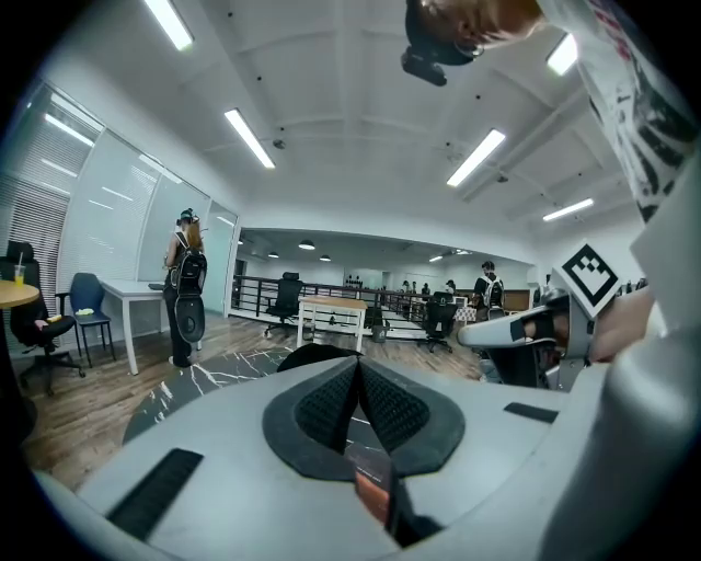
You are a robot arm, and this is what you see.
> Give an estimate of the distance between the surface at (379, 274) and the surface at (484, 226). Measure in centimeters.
That's roughly 293.4cm.
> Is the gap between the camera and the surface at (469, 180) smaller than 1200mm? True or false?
False.
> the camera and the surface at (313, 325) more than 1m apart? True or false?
True.
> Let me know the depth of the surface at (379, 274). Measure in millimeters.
That's 4494mm.
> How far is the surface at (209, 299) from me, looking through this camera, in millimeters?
I'd estimate 2864mm.
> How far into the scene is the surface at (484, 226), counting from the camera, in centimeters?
It's 323.0cm away.
